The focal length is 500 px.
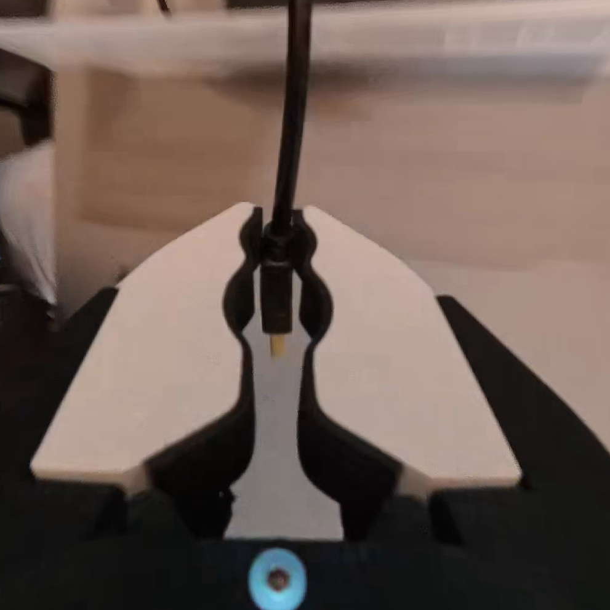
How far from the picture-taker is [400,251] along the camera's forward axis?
24.8 cm

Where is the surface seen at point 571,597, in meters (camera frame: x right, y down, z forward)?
(0.028, 0.030, 0.060)

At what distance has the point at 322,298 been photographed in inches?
3.86

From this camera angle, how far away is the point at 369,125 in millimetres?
241

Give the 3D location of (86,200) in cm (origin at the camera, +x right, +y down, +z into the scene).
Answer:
(-13.6, -6.7, 29.4)

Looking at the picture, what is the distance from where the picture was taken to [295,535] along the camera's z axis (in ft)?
0.95

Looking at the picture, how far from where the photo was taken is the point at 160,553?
0.184ft

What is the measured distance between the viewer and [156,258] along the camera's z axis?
103mm

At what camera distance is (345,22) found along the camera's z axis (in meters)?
0.14

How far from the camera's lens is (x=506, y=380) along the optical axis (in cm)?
8.3

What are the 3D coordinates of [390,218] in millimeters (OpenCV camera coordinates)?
(42, -46, 246)

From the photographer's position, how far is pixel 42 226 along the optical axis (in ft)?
1.36
